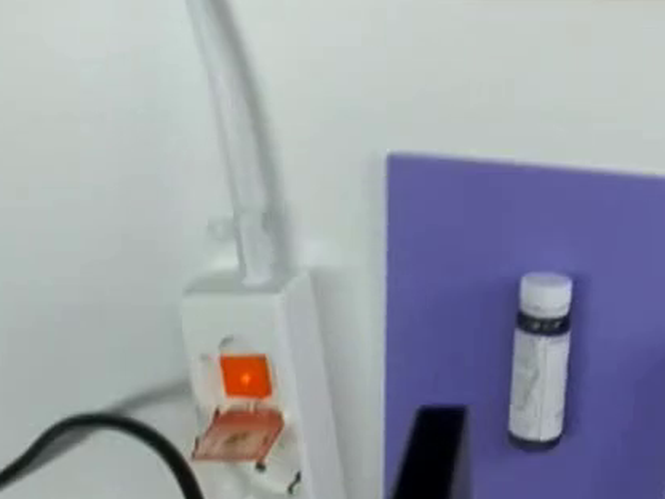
depth to the purple mat located at (598, 235) ... 49.4 centimetres.
the surface at (496, 99) distance to camera ... 49.4 centimetres.
the surface at (505, 282) depth (from camera) ... 51.4 centimetres.
point-to-point distance the surface at (584, 399)–the purple mat located at (598, 235) ... 7.8 centimetres.
distance from camera to the surface at (486, 56) ... 49.0 centimetres.
the surface at (317, 315) camera distance ... 54.8 centimetres.
